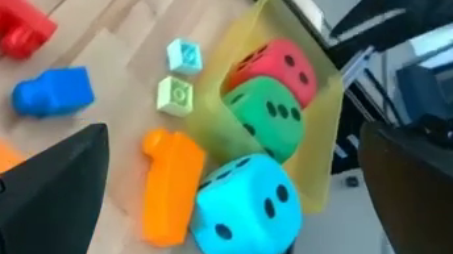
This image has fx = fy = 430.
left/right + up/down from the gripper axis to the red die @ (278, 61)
right: 3.2 in / down: 4.3 in
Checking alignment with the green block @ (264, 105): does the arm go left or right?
right
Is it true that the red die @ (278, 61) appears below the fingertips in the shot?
no
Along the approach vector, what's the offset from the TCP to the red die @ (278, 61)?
14.6 in
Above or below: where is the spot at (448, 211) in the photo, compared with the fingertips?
below
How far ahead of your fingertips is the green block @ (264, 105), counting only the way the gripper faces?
11.9 in
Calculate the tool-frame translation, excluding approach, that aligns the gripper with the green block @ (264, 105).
right: 2.2 in / down: 5.3 in
